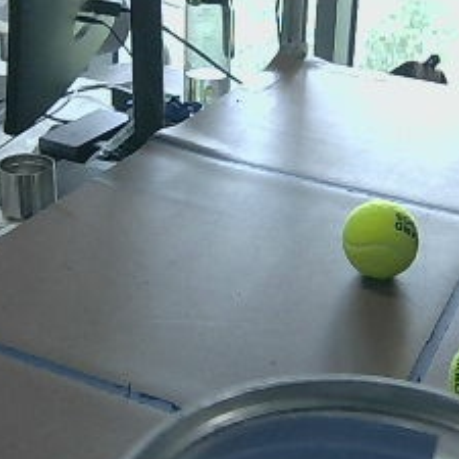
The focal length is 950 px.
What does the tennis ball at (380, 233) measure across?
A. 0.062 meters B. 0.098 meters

A.

